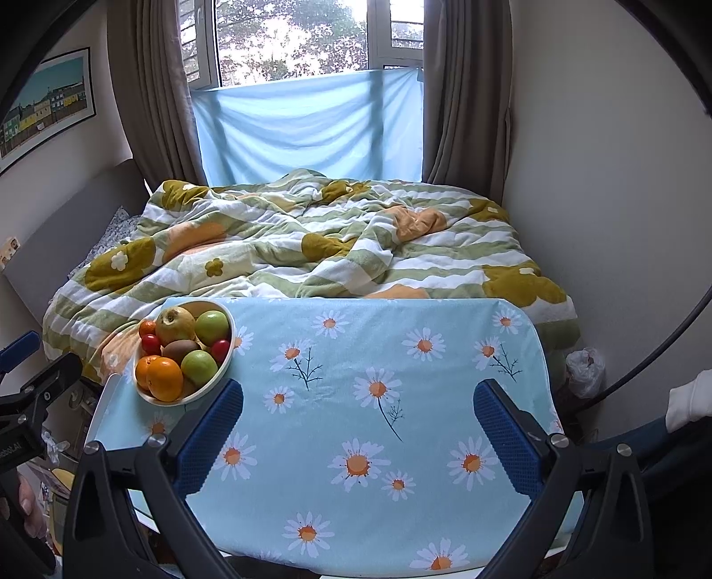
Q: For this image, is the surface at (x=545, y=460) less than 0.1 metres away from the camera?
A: yes
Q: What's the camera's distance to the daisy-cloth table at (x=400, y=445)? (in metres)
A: 0.288 metres
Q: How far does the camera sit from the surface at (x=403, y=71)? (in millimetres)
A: 1021 millimetres
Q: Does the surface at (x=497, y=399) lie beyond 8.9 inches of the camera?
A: no
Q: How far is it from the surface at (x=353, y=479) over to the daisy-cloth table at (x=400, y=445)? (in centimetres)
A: 6.9 centimetres
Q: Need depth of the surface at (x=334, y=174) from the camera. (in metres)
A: 1.468 metres
